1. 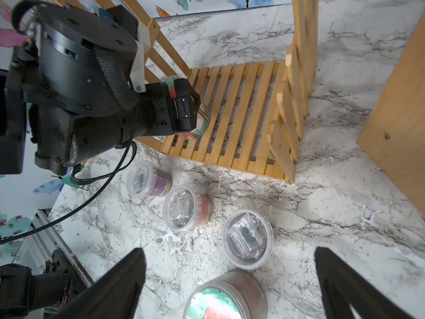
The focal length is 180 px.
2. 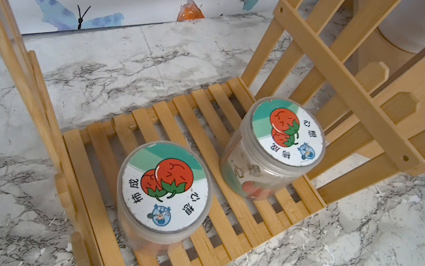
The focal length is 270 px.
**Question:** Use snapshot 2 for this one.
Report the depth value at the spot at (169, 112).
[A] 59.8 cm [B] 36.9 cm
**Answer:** B

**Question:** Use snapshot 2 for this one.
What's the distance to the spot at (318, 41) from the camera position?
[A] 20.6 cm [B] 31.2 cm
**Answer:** B

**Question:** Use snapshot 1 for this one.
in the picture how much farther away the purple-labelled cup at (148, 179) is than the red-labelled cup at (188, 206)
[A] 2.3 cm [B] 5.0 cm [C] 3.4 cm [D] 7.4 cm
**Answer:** B

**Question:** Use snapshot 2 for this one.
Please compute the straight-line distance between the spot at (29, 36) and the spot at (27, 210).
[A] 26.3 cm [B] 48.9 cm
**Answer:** A

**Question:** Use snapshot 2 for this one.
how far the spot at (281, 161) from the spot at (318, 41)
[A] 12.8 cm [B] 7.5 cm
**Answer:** A

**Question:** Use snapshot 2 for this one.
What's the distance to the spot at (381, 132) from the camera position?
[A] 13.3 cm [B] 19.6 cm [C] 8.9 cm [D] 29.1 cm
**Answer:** D

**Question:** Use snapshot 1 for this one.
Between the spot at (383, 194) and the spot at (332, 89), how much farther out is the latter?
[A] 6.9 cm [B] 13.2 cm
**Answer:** A

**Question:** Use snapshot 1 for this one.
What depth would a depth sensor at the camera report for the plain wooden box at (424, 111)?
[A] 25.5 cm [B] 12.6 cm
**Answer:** B

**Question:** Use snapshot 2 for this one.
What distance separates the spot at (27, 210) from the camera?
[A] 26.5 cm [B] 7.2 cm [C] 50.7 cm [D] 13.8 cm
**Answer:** A

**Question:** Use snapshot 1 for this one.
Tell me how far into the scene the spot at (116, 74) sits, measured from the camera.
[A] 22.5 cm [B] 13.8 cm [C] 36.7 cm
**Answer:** B

